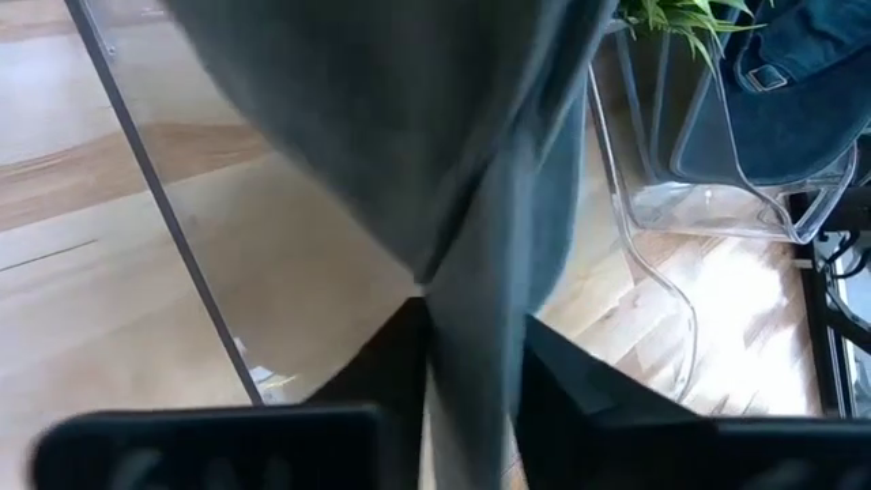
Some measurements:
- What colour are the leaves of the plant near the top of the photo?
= The leaves are green.
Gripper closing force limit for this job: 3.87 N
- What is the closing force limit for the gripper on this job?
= The closing force limit is 3.87 N.
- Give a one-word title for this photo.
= Grasp
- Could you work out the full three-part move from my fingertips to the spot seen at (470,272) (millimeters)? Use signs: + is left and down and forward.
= 4, -21, -15
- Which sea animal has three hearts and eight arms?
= An octopus
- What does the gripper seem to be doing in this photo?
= Holding a piece of fabric
